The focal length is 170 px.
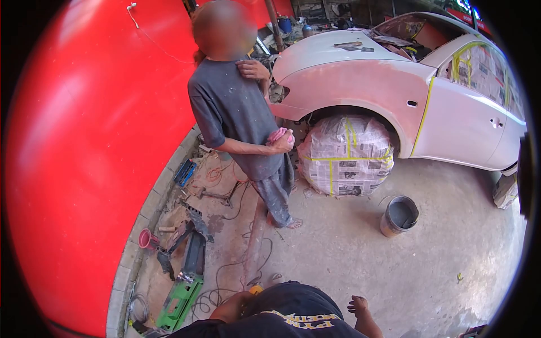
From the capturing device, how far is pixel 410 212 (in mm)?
1092

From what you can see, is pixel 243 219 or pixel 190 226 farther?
pixel 243 219

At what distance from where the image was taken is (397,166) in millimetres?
1552

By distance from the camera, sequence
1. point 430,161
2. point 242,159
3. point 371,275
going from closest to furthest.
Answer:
point 242,159 < point 371,275 < point 430,161

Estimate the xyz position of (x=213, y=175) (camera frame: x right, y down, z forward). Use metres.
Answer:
(-0.763, -0.003, 2.319)

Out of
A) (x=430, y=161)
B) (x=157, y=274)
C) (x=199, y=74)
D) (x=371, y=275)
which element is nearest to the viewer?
(x=199, y=74)

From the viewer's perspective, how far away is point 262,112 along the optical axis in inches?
30.96

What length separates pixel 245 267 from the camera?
1.232 metres

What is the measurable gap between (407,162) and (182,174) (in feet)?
10.196

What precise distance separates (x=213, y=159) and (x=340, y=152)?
6.233 ft

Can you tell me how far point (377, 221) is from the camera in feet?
4.381

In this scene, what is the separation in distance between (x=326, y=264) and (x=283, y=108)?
51.74 inches

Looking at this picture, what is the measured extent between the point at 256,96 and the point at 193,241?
1.519m

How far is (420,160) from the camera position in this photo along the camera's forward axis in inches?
57.98

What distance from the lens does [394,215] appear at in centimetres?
119.4

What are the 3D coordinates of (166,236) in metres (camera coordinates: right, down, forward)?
(-1.307, 0.778, 1.847)

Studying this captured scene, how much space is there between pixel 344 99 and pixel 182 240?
196.7 cm

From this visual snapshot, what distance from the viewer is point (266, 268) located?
1.418 metres

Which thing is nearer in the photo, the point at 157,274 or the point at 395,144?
the point at 395,144

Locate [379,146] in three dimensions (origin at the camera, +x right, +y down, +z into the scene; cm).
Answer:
(78.9, -21.2, 102.4)

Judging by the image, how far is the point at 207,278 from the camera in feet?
4.701

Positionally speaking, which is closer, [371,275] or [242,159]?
[242,159]

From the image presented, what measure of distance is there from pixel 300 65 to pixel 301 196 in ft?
4.077
